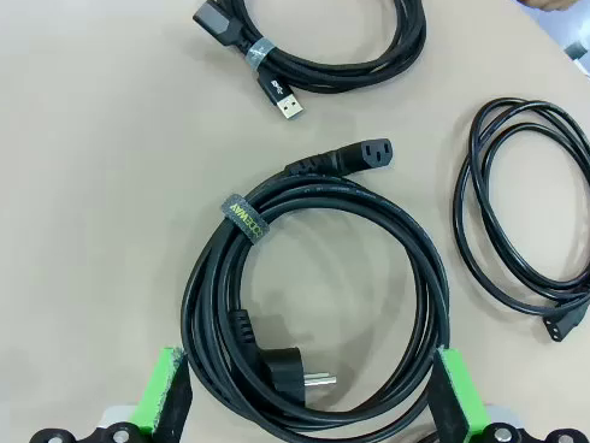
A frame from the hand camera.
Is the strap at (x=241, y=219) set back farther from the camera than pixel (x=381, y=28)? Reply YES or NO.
NO
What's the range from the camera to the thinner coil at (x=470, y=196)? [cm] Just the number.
28.5
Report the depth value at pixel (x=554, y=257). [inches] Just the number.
11.4
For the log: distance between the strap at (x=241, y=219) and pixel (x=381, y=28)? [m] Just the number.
0.182
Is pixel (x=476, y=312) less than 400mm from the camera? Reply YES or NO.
YES
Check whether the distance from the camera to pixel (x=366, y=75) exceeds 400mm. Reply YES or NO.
NO
